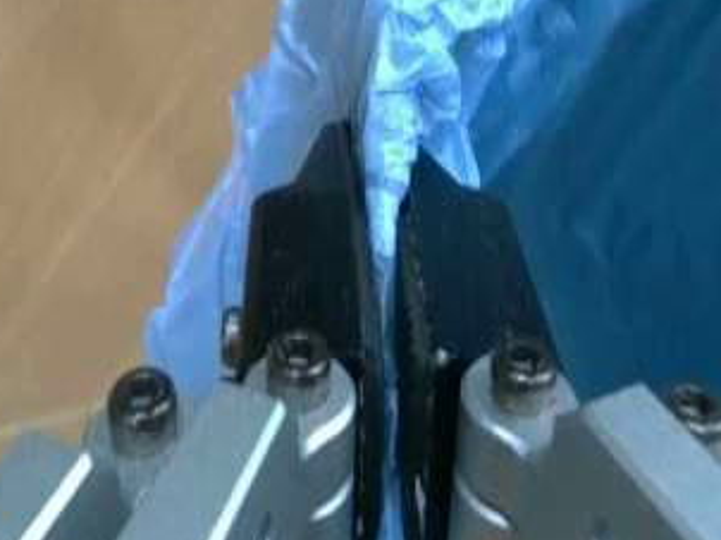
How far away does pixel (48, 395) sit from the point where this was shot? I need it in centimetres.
49.7 centimetres
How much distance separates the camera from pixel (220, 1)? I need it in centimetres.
67.4 centimetres
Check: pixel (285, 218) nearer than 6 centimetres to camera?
No
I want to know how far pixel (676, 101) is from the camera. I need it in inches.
7.7 inches
